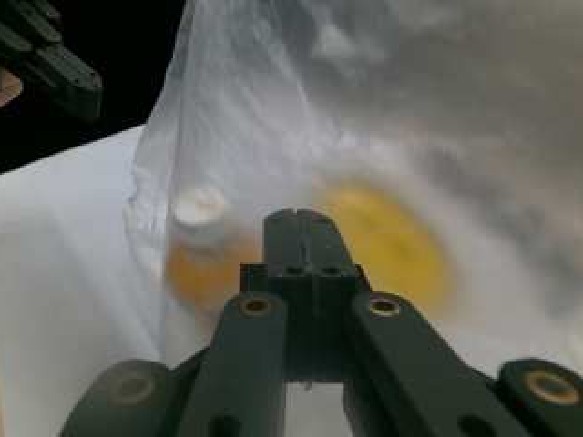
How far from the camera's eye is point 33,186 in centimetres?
48.5

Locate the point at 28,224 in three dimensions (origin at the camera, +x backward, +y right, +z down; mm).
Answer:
(-438, -309, 7)

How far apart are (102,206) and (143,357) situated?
0.215 m

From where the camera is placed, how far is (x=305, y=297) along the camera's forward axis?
8.2 cm

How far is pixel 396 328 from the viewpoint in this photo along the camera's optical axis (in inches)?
2.58

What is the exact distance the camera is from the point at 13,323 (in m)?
0.346

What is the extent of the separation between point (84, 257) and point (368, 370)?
410mm

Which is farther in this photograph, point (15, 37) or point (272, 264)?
point (15, 37)

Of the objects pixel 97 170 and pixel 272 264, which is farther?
pixel 97 170

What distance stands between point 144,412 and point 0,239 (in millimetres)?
486

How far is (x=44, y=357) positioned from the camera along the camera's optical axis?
0.322 m

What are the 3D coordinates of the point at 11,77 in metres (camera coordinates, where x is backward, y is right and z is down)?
(-0.252, -0.190, -0.096)

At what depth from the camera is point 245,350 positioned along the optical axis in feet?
0.198

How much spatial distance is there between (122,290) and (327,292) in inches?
13.39

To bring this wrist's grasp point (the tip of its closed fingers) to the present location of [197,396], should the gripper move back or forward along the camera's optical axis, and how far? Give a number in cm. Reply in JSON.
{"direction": "back", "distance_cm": 6.1}

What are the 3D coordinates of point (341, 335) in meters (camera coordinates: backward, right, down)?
(-0.082, 0.010, 0.024)

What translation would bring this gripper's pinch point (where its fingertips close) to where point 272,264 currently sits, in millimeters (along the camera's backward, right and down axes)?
(26, -4, 2)

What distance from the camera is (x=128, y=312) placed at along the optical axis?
35.4 cm

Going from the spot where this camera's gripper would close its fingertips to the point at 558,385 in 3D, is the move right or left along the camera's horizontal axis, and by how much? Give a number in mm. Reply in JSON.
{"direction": "right", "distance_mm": 36}

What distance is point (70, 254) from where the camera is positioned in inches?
15.98

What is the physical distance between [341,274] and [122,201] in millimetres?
440

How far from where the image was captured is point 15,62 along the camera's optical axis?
0.208m

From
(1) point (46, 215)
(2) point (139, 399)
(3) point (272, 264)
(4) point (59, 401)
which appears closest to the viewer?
(2) point (139, 399)

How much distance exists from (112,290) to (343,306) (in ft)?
1.138

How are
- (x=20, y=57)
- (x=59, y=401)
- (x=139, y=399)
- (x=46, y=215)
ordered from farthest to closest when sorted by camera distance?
(x=46, y=215) → (x=59, y=401) → (x=20, y=57) → (x=139, y=399)

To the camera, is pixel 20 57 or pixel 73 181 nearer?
pixel 20 57

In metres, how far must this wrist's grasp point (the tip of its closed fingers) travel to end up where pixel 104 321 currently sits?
0.302
